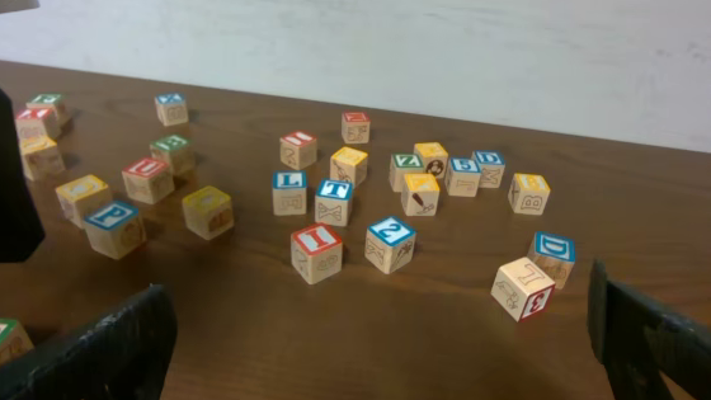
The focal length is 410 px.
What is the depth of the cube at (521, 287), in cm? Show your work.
Actual size: about 4.5 cm
Opposite edges: (501, 266), (543, 309)
Size in pixels = sqrt((543 - 501)^2 + (309 - 266)^2) = 60 px
Depth = focal length * actual size / size in pixels = 410 * 4.5 / 60 = 30.8 cm
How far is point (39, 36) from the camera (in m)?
0.628
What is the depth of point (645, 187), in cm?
49.3
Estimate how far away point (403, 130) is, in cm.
56.8
